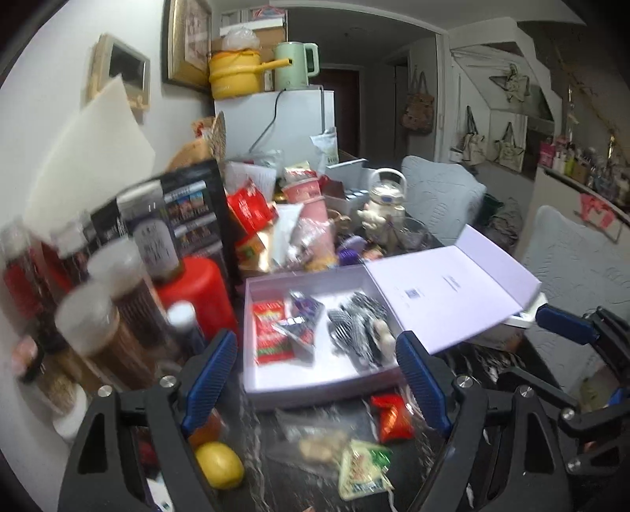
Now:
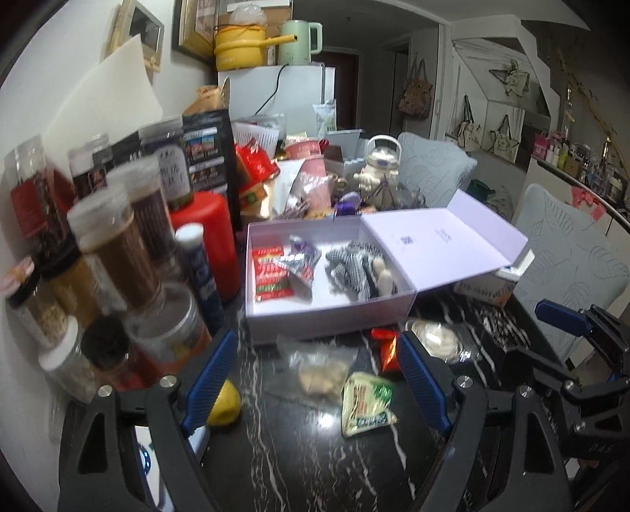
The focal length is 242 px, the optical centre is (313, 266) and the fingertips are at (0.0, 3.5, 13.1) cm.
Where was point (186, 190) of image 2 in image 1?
[175, 263]
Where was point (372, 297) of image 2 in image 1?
[374, 360]
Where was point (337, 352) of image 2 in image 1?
[336, 422]
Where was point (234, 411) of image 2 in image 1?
[237, 480]
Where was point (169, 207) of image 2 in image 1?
[157, 287]
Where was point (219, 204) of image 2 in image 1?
[211, 274]
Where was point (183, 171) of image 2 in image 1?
[169, 244]
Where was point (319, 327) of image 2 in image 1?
[319, 395]
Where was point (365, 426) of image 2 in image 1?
[362, 491]
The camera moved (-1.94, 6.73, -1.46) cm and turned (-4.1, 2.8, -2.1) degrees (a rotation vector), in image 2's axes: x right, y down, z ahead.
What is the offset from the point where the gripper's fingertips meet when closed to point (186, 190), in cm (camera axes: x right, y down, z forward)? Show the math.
Same point in image 1: (175, 263)
Lens distortion: too large to triangulate
Depth ≈ 26.3 cm
Right of the camera ≈ -15.9 cm
Down from the camera ≈ -9.4 cm
From the fingertips = (right, down, depth) - fingertips = (-15.9, -9.4, 26.3) - (0.0, 3.5, 13.1) = (-15.9, -12.9, 13.2) cm
Is that point where the fingertips would close? no
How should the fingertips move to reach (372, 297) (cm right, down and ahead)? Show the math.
Same point in image 1: (374, 360)
Lens distortion: too large to triangulate
Depth ≈ 34.5 cm
Right of the camera ≈ 8.6 cm
Down from the camera ≈ 4.6 cm
From the fingertips = (right, down, depth) - fingertips = (8.6, 4.6, 34.5) - (0.0, 3.5, 13.1) = (8.6, 1.1, 21.4) cm
Is that point where the fingertips would close? no
